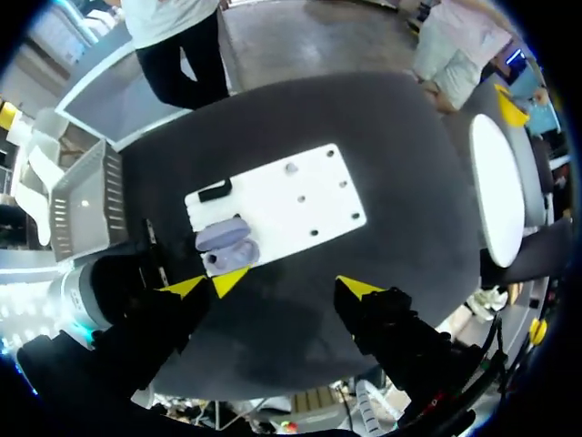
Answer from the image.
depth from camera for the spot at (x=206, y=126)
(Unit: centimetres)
34.7 centimetres.
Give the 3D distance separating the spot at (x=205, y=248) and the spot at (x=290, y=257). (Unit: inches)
7.7 inches.
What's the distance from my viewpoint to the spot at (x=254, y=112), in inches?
13.7 inches.
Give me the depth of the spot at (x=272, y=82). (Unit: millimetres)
1138 millimetres.
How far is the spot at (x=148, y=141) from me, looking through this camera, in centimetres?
34.5 centimetres.
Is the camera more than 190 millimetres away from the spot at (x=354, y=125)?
Yes.
